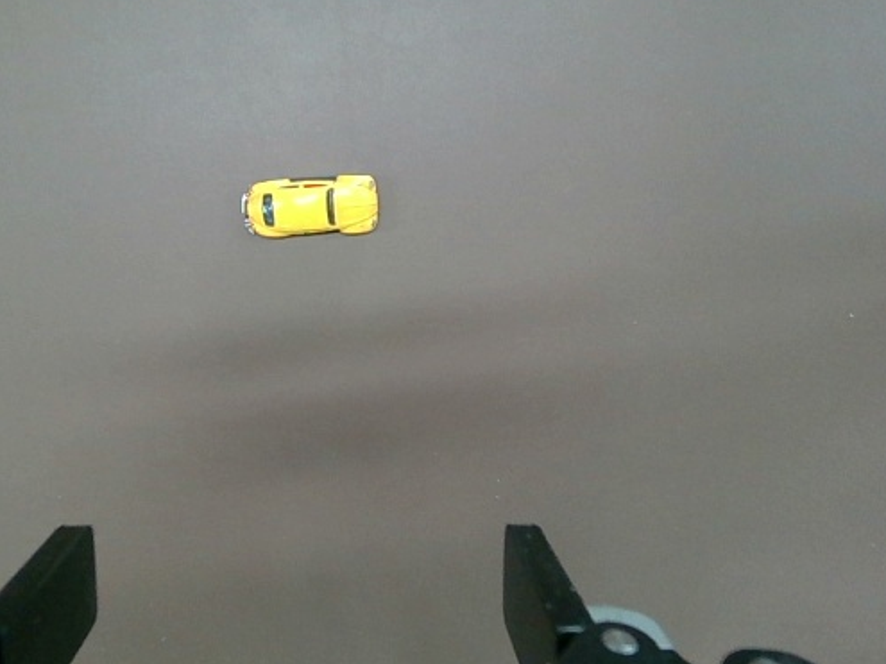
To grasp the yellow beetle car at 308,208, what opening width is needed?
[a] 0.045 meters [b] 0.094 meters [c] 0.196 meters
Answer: a
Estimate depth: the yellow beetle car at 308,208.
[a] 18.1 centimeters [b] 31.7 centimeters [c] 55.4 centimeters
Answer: c
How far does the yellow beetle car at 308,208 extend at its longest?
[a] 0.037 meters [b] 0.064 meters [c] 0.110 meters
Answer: c
